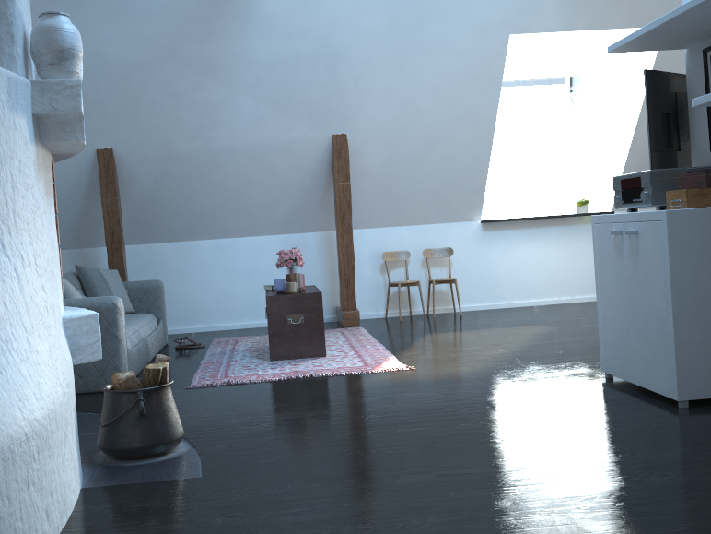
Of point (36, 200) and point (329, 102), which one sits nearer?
point (36, 200)

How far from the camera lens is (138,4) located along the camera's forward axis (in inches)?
262

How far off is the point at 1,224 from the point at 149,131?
489cm

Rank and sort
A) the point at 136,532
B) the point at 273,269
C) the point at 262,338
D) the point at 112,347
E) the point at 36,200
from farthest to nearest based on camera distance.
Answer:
the point at 273,269 > the point at 262,338 > the point at 112,347 > the point at 36,200 > the point at 136,532

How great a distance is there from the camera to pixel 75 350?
3.42 meters

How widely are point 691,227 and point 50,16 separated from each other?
116 inches

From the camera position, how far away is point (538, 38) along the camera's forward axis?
24.7 ft

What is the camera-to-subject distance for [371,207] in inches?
332

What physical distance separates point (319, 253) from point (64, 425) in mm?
5801

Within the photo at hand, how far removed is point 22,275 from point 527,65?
705 centimetres

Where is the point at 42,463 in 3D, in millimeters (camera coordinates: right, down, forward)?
(-981, 615, 2546)

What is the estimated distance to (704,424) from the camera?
3.55 meters

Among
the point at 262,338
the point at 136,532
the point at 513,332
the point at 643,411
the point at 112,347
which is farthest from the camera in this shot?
the point at 262,338

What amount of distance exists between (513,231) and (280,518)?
653 cm

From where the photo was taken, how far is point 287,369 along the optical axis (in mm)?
5690

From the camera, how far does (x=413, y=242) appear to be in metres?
8.69

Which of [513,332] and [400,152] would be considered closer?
[513,332]

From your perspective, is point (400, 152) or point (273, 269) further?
point (273, 269)

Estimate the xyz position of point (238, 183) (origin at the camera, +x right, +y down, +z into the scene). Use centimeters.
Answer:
(-116, -83, 802)

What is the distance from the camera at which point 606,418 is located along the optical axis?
3.76 m

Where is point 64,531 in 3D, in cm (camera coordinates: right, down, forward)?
(-96, 87, 269)

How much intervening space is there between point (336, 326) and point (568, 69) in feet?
12.6

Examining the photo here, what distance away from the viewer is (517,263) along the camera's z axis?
8824mm
